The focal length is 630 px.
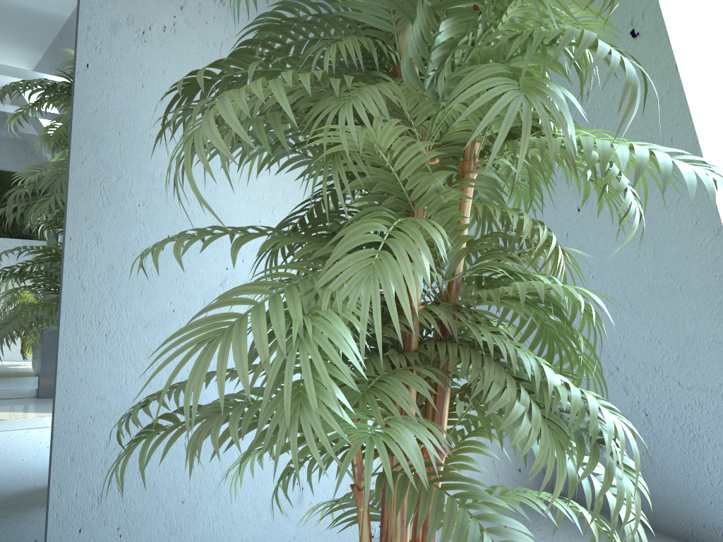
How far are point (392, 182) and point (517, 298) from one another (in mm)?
301

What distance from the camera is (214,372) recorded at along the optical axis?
1027 millimetres

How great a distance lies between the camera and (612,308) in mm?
2076

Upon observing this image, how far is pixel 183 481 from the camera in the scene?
6.39 feet

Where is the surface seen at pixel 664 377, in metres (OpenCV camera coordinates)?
(1.01, 0.36, 2.09)

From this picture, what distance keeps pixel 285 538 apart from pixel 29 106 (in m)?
1.58

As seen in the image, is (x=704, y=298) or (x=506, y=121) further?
(x=704, y=298)

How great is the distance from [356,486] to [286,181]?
128 centimetres

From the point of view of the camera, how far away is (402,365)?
38.7 inches

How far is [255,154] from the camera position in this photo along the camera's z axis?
1199 mm

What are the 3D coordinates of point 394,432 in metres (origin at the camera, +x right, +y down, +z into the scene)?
(0.04, 0.21, 0.79)

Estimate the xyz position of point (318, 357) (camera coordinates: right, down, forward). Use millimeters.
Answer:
(-48, 97, 706)

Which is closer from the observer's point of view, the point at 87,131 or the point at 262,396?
the point at 262,396

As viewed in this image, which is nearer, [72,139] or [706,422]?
[72,139]

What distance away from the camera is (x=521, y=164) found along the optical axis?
2.28 feet

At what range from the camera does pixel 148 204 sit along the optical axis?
1.87 metres

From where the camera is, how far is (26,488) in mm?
1704

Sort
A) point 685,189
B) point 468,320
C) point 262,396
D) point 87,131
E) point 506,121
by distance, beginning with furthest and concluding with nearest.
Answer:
point 87,131
point 685,189
point 468,320
point 262,396
point 506,121

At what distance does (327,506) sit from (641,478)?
0.60 m

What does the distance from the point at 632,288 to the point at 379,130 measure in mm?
1427

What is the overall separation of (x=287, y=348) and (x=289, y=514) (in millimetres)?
1643

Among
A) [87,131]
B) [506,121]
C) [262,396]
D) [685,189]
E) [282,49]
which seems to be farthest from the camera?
[87,131]

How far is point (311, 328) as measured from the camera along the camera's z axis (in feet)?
2.43
